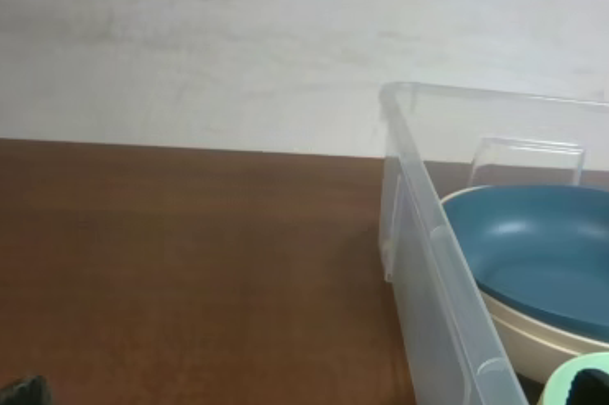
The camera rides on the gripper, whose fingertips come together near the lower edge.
Prompt: Looking down the gripper's axis, how far ahead of the tips is the blue bowl at (604, 263)?
Response: about 286 millimeters

Prompt: For alignment with the container at (473, 138), is a rightward move of the end effector required? True or false?
Response: true

Prompt: How far to go forward till I'm level with the container at (473, 138)?
Response: about 373 millimeters

